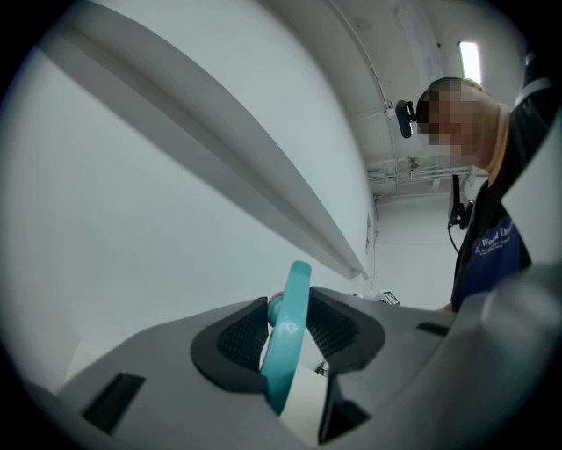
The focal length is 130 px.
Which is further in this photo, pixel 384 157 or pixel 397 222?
pixel 397 222

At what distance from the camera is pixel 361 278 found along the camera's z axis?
5.228 feet

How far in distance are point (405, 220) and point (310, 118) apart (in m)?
2.489

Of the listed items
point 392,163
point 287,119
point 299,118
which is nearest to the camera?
point 287,119

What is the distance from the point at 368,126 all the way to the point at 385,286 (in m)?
2.279

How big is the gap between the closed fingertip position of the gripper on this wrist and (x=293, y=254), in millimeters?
508

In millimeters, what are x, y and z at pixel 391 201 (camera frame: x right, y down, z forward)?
(2090, -427, 2157)

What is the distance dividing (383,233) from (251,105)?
8.540 ft

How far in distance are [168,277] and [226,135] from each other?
412 millimetres

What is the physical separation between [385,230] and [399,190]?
81.6 centimetres

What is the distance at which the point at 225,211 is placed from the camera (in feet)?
1.209

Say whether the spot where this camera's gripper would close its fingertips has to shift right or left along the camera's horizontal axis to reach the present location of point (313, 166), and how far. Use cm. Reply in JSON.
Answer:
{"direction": "right", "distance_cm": 9.7}

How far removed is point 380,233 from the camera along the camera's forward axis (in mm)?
2066

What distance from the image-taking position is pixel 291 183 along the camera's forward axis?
446 millimetres

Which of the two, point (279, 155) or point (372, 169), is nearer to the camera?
point (279, 155)

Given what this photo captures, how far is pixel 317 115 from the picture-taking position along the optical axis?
53.6cm

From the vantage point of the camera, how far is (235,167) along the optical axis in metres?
0.393

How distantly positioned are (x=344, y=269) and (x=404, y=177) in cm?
191.1

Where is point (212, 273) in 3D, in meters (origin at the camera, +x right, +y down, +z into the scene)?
(-0.201, 0.143, 0.337)

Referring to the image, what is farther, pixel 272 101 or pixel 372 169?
pixel 372 169

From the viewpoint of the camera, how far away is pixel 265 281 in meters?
0.481

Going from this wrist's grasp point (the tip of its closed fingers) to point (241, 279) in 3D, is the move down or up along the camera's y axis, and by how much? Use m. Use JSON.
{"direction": "down", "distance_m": 0.130}

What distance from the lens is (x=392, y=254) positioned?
177.9 centimetres

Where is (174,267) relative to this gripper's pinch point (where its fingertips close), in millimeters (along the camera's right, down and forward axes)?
(-278, 55, 154)

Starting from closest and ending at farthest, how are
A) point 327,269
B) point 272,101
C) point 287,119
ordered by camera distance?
point 272,101 < point 287,119 < point 327,269

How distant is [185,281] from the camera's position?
281mm

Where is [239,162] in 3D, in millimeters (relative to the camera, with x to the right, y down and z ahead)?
(-147, -203, 402)
